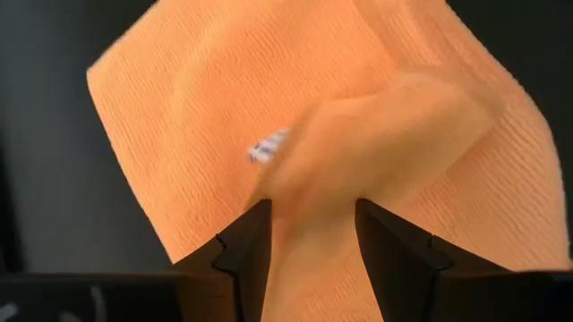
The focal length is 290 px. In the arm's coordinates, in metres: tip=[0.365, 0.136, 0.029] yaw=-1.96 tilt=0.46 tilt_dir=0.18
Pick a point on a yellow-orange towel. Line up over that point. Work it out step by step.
Yellow-orange towel: pixel (358, 133)
Spot straight below the gripper: (321, 209)
Error right in the picture ≈ 0.016 m
Error up in the picture ≈ 0.032 m
Picture right, in the arm's axes = (cos(yaw), sin(yaw)) = (cos(-1.96), sin(-1.96)) = (-0.379, -0.925)
Picture up, in the arm's axes = (-sin(yaw), cos(yaw)) = (0.925, -0.379)
Move = error right × picture right + error up × picture up = 0.016 × (-0.379, -0.925) + 0.032 × (0.925, -0.379) = (0.024, -0.027) m
Target = tip + move = (0.365, 0.136) + (0.024, -0.027) = (0.389, 0.109) m
Length of the move = √(0.024² + (-0.027)²) = 0.036 m
Already lined up (within 0.02 m)? 0.036 ≥ 0.02, so no
